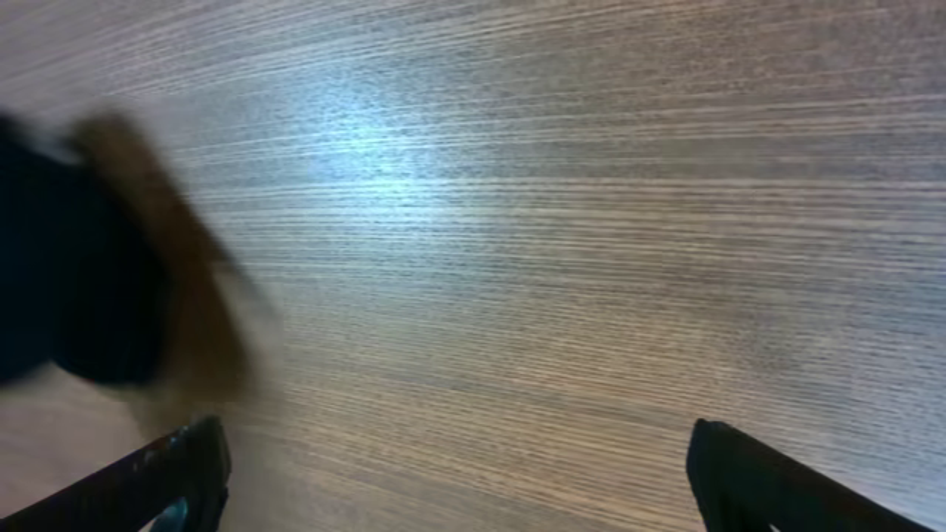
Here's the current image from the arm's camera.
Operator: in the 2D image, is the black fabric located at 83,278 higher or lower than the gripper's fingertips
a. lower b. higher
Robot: b
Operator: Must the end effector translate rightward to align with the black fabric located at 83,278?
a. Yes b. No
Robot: b
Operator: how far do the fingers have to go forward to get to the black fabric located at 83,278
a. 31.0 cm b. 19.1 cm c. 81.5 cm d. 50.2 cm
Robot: b
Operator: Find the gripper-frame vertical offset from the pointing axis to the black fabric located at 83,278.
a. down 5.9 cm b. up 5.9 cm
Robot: a
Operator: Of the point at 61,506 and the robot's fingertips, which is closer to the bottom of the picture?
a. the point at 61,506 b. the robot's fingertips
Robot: a
